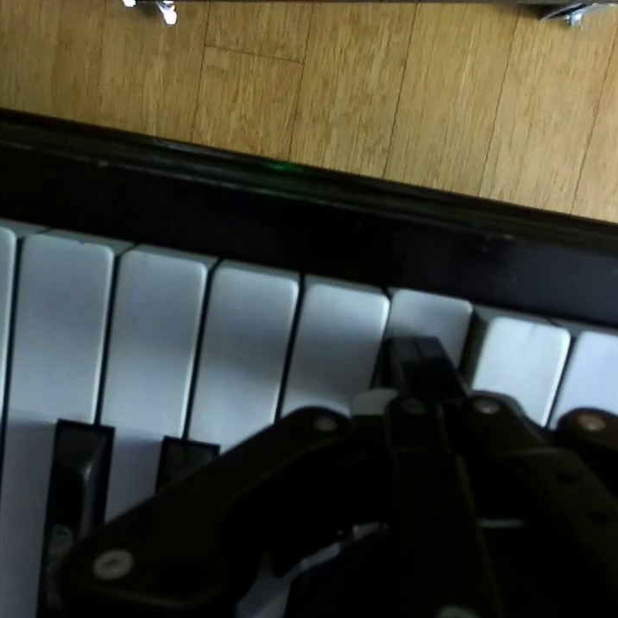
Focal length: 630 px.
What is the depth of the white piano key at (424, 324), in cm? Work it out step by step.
Real size ≈ 2.1 cm
Edge pixels: (388, 316), (467, 334)
Apparent size = √((467 - 388)² + (334 - 316)²) = 81 px
Depth = focal length · real size / apparent size = 630 · 2.1 / 81 = 16.3 cm
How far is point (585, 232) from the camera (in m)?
0.18
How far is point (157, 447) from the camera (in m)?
0.17
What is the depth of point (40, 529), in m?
0.17
